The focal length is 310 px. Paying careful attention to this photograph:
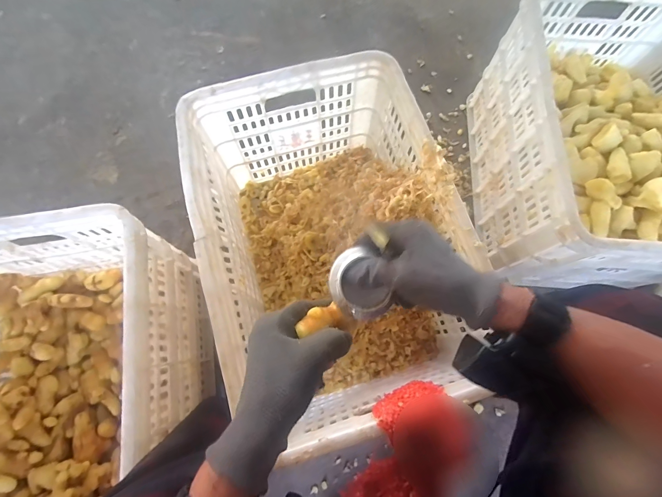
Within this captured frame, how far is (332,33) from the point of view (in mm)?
893

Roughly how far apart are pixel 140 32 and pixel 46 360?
86.9 centimetres

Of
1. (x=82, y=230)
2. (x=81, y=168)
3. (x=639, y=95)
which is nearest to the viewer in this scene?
(x=82, y=230)

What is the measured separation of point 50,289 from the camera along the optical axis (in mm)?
585

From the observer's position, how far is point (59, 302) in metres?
0.566

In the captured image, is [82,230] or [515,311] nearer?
[515,311]

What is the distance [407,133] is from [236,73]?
1.962 feet

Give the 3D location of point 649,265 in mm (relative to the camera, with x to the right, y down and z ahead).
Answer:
(519, 28, 510)

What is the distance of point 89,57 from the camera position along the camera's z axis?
0.864 m

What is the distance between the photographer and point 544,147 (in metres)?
0.485

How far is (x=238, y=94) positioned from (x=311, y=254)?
0.973ft

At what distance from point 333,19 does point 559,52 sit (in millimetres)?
586

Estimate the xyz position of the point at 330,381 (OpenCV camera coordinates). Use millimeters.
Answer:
(0, 257, 607)

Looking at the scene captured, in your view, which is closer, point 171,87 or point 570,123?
point 570,123

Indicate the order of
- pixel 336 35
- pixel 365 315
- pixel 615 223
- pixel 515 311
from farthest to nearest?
pixel 336 35 > pixel 615 223 > pixel 365 315 > pixel 515 311

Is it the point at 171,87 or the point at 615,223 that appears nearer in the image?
the point at 615,223

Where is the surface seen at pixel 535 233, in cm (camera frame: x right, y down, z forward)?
(33.9, -2.5, 52.0)

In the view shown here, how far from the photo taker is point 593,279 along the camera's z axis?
0.639 metres

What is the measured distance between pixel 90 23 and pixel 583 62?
127.6 cm

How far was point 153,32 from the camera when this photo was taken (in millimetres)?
883

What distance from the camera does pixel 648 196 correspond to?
1.693 ft

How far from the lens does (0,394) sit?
51.0 cm

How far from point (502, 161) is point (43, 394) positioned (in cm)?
96.0
